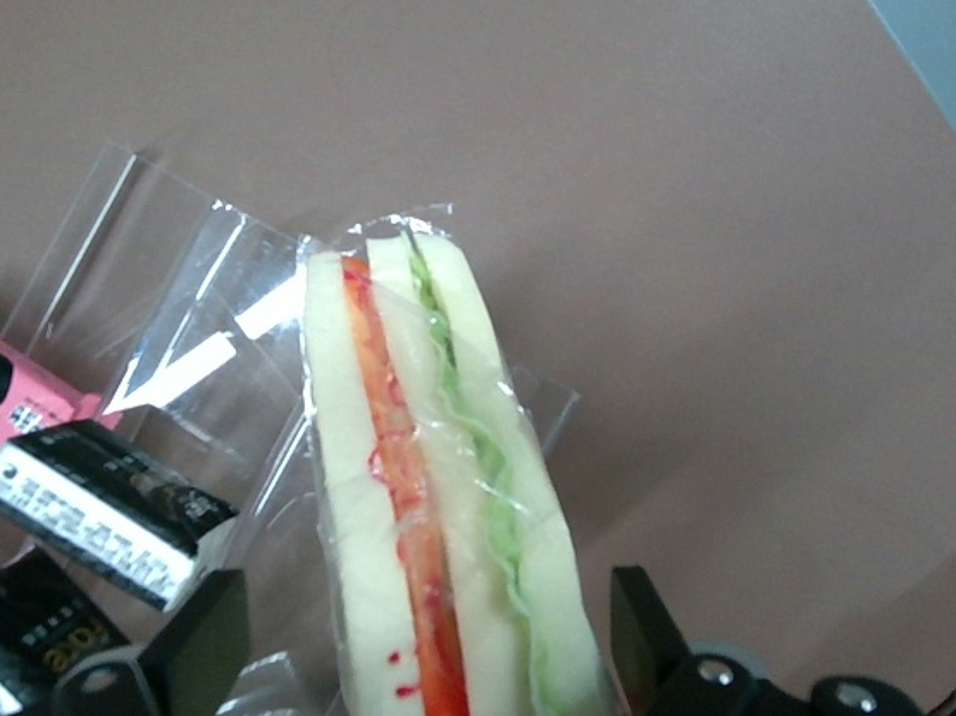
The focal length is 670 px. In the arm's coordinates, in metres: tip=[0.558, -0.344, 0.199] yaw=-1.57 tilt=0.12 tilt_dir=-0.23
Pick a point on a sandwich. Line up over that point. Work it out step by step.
Sandwich: at (471, 660)
Going straight down, the gripper lands at: (434, 578)
Gap right in the picture ≈ 0.008 m
Gap up in the picture ≈ -0.005 m
Picture right, in the arm's axes = (cos(yaw), sin(yaw)) = (cos(-1.57), sin(-1.57)) = (0.001, -1.000)
Picture up, in the arm's axes = (-sin(yaw), cos(yaw)) = (1.000, 0.001)
Move = gap right × picture right + gap up × picture up = 0.008 × (0.001, -1.000) + (-0.005) × (1.000, 0.001) = (-0.005, -0.008) m
Goal = tip + move = (0.558, -0.344) + (-0.005, -0.008) = (0.553, -0.352) m
Length of the move = √((-0.005)² + (-0.008)²) = 0.009 m
Lined up before the move (within 0.02 m)? 0.009 < 0.02, so yes
